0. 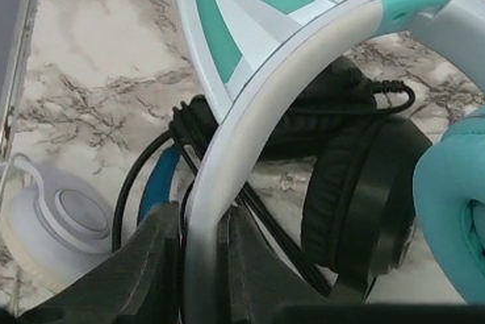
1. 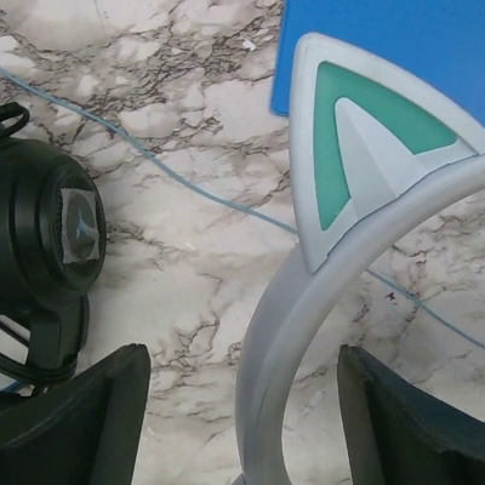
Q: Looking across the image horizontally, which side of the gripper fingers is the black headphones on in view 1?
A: left
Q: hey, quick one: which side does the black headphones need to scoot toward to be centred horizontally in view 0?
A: left
